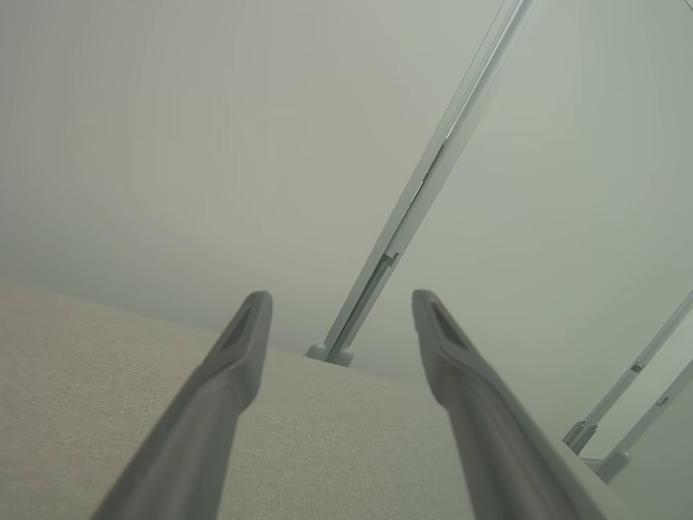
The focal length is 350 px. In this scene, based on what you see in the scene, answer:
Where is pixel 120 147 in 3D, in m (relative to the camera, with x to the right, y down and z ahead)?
(-0.360, -0.179, 0.566)

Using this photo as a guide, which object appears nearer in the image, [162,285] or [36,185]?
[36,185]

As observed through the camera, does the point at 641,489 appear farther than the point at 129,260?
Yes

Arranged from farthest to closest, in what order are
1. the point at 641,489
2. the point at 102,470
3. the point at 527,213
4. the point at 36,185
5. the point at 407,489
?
1. the point at 641,489
2. the point at 527,213
3. the point at 36,185
4. the point at 407,489
5. the point at 102,470

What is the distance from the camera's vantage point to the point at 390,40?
61.8cm

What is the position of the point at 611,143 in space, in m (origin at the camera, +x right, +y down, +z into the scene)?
(0.604, -0.267, 0.802)

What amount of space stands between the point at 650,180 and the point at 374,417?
0.938 m

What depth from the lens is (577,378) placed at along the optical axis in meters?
1.090

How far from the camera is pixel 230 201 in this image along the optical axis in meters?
0.643

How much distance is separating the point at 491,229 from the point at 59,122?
2.724 ft

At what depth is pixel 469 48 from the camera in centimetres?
65.8

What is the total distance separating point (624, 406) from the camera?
1.170m

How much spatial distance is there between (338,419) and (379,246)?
0.443 m

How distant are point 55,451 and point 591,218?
1.054m

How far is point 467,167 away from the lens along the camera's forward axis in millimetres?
747

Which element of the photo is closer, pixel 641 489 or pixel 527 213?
pixel 527 213

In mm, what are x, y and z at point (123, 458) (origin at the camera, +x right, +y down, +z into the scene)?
(-156, 138, 236)

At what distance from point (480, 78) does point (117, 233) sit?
28.37 inches

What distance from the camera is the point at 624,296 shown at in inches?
39.39

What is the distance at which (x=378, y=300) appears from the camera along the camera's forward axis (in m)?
0.817

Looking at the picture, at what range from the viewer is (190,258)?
65.9 centimetres

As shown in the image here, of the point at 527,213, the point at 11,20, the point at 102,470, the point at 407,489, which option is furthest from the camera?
the point at 527,213

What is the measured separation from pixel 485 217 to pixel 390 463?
1.983ft
